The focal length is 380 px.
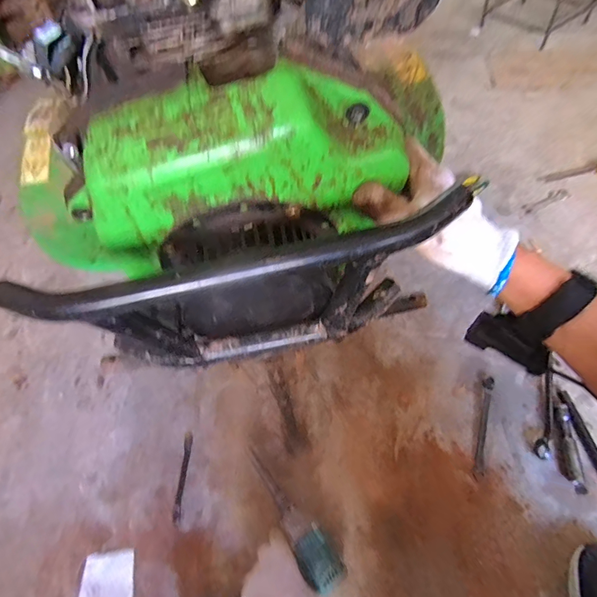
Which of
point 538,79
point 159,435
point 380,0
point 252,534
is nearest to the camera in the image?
point 380,0

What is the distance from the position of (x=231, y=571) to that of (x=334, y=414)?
31.2cm

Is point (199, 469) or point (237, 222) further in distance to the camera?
point (199, 469)

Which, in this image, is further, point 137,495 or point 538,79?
point 538,79

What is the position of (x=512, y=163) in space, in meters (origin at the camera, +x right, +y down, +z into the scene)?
(0.706, -0.447, 1.255)

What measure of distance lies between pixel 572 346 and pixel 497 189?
0.908 meters

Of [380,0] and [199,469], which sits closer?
[380,0]

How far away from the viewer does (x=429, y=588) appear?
23.83 inches

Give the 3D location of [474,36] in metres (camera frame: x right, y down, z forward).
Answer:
(0.772, -1.150, 1.669)

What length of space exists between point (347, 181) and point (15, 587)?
81.8 cm

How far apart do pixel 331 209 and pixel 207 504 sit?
1.947ft

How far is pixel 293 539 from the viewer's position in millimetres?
607

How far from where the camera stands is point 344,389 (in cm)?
78.6

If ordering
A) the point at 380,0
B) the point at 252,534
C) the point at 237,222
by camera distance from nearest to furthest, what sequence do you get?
the point at 380,0 → the point at 237,222 → the point at 252,534

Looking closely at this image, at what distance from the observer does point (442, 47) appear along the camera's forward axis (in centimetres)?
172.0

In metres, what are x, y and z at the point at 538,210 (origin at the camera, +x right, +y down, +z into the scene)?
(0.680, -0.249, 1.075)

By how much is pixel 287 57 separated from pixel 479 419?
28.78 inches

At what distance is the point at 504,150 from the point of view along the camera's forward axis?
125.2 cm

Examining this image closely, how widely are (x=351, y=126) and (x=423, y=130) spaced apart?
14.03 inches

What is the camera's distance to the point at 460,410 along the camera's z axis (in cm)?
75.8

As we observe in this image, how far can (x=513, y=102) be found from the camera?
1.345m

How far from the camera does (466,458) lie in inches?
27.68

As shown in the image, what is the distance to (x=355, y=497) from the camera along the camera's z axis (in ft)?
2.227
